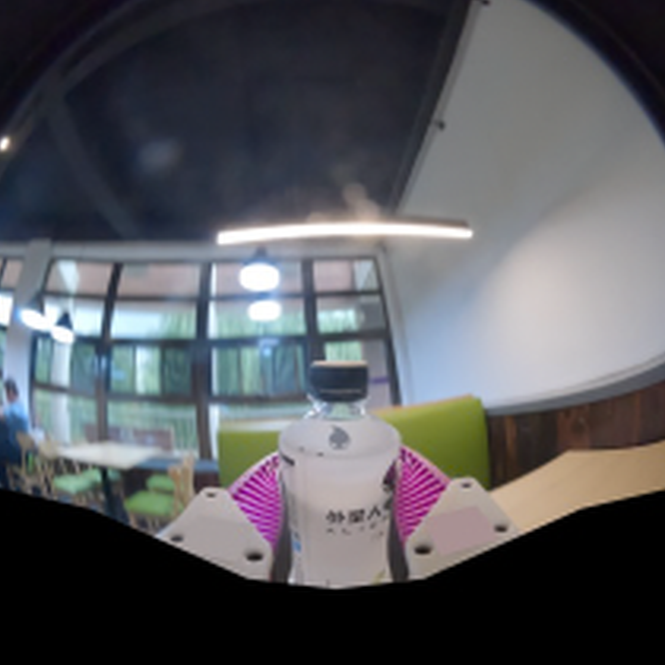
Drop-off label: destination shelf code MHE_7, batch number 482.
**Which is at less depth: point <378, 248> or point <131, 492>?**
point <131, 492>

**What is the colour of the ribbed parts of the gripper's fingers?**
The ribbed parts of the gripper's fingers are magenta.

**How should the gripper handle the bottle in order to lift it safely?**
It should hold the bottle upright around its sides with a gentle but firm grip, so that it neither slips nor is crushed.

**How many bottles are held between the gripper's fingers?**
There is one bottle held between the gripper's fingers.

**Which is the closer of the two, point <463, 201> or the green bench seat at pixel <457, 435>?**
the green bench seat at pixel <457, 435>

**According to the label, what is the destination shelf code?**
The destination shelf code is MHE_7.

